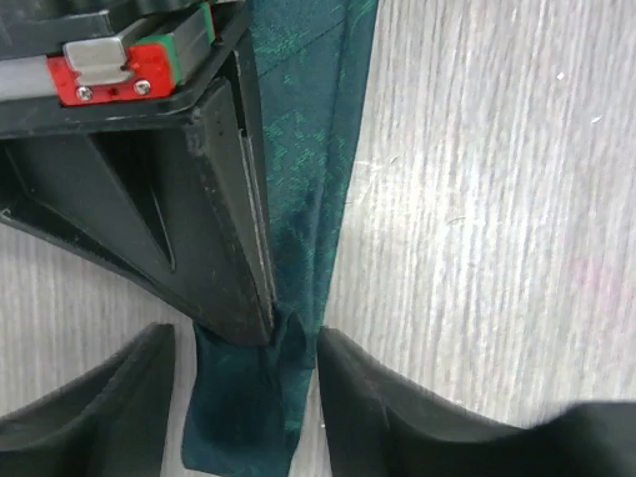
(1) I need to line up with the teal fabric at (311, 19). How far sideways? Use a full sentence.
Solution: With respect to the gripper tips, the lateral displacement of the teal fabric at (311, 19) is 2.1cm to the right.
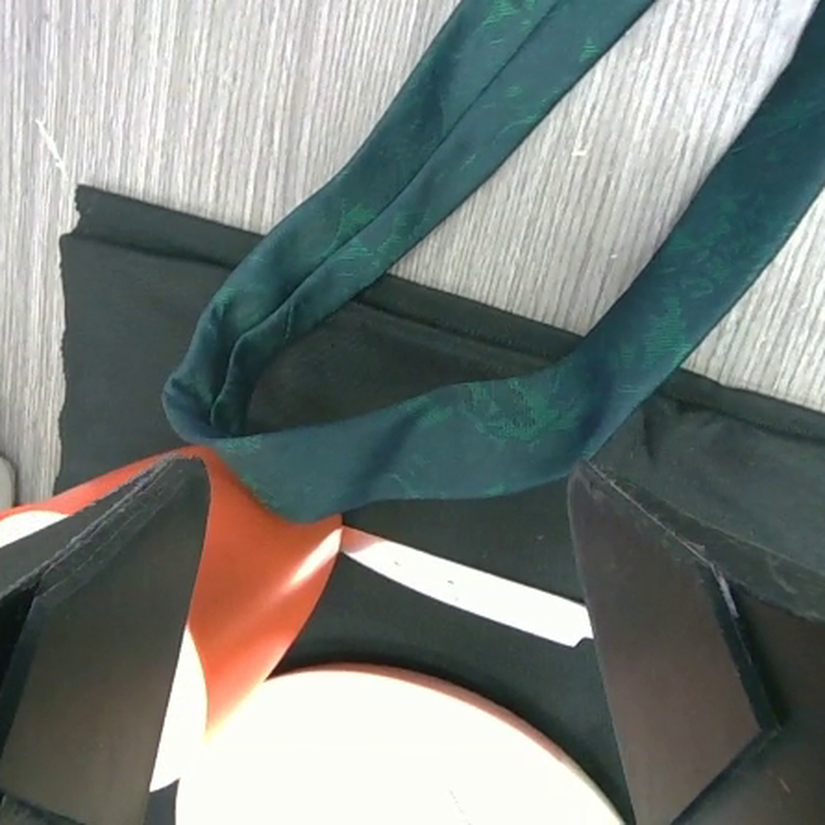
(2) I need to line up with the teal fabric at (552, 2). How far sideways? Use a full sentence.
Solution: With respect to the gripper tips, the lateral displacement of the teal fabric at (552, 2) is 4.7cm to the right.
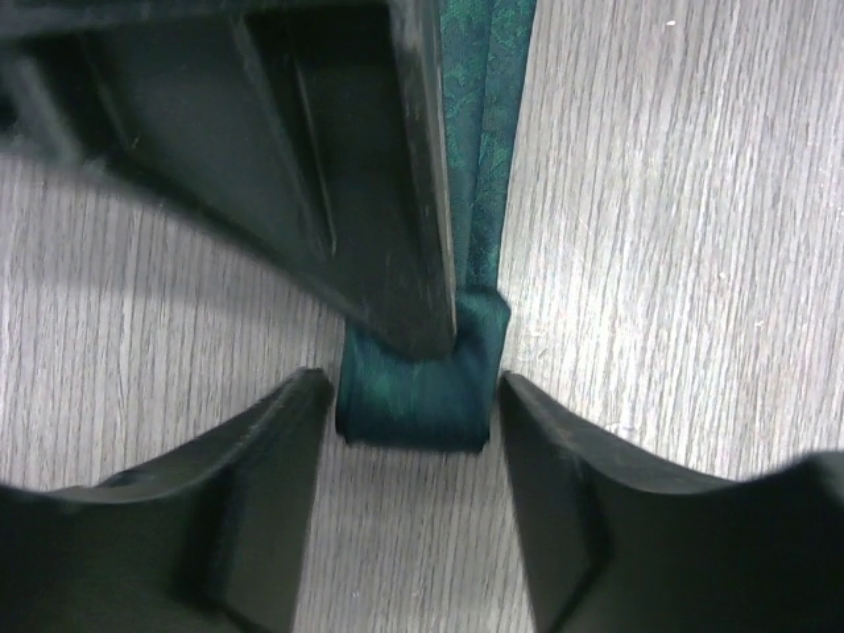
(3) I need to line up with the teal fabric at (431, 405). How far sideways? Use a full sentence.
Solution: With respect to the gripper tips, the lateral displacement of the teal fabric at (431, 405) is 0.5cm to the right.
